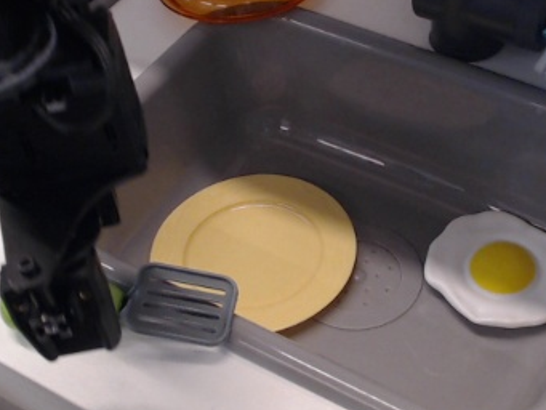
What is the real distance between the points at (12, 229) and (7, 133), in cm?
2.9
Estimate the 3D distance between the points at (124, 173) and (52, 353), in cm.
7.0
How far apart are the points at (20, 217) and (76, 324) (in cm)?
4.9
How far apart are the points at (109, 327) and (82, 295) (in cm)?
2.3
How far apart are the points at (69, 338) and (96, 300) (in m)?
0.034
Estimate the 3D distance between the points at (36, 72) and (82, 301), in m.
0.075
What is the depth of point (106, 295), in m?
0.309
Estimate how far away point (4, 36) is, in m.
0.259
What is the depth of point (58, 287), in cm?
29.4
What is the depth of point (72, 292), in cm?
29.7
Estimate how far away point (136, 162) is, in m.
0.299
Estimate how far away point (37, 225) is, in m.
0.288
